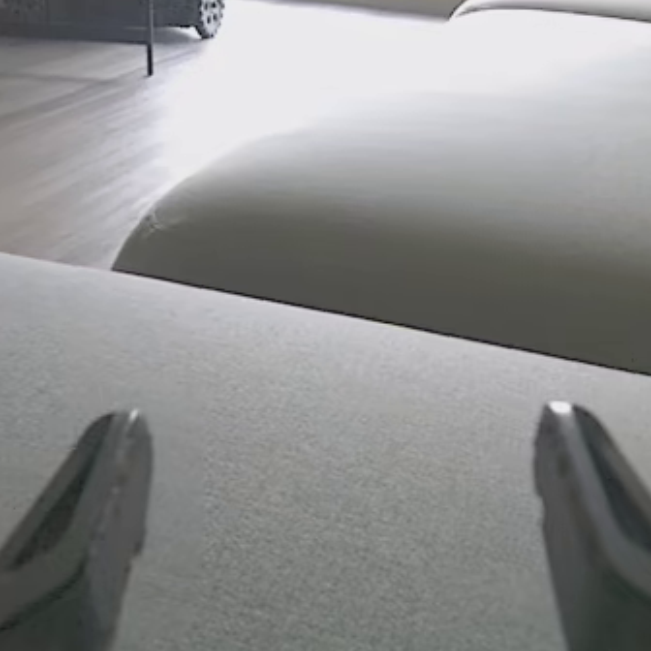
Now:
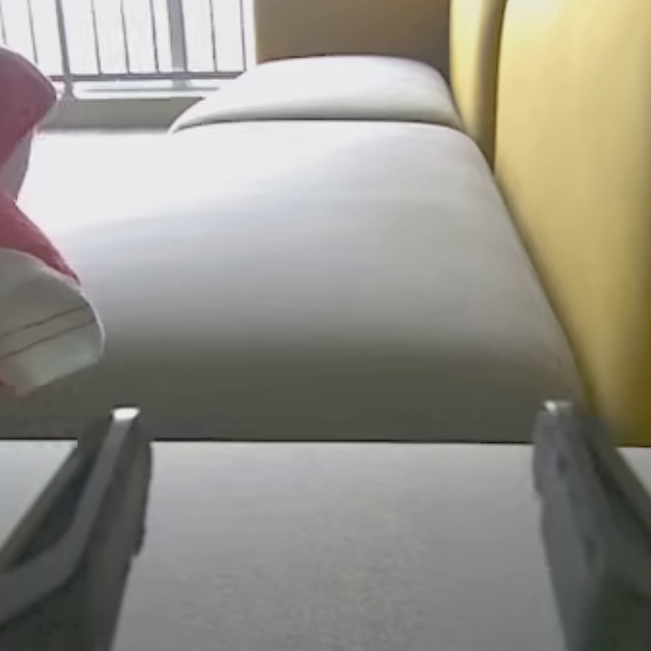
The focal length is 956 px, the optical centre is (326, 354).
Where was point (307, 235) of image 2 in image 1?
[628, 138]
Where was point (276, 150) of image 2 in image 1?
[582, 43]
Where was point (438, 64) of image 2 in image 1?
out of view
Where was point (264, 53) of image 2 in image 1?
out of view
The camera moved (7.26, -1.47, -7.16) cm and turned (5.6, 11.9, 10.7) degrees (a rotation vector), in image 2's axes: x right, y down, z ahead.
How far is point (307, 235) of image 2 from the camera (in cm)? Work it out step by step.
In image 1: (628, 138)
Lens distortion: small
Without the rotation = (628, 138) rotated by (-5.6, -11.9, -10.7) degrees = (384, 209)
Disparity in x = 384 - 307 = 77 px
Pixels from centre = 384 - 326 = 58 px
Depth = (focal length · move right - pixels from centre · move ahead) / disparity = (956 · 7.26 - 58 · (-7.16)) / 77 = (6940.56 - (-415.28)) / 77 = 7355.84 / 77 = 95.5 cm
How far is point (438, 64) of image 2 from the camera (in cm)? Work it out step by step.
In image 1: out of view, so can't triangulate
Depth by eye ≈ 279.0 cm
